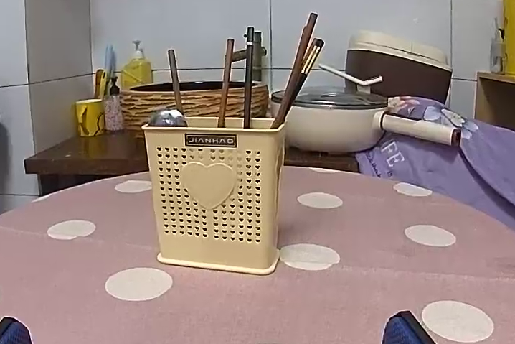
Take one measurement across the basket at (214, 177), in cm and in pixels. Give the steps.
Physical span ~ 13.3 cm
Edge pixels: (152, 193), (277, 196)
Apparent span = sqrt((277 - 152)**2 + (196 - 193)**2) = 125 px
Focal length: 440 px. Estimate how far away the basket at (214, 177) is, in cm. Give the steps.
Depth = focal length * physical span / apparent span = 440 * 13.3 / 125 = 46.8 cm
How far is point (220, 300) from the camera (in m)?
0.417
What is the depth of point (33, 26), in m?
1.032
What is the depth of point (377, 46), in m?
1.057
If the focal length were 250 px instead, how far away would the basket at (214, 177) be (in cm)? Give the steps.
Depth = focal length * physical span / apparent span = 250 * 13.3 / 125 = 26.6 cm
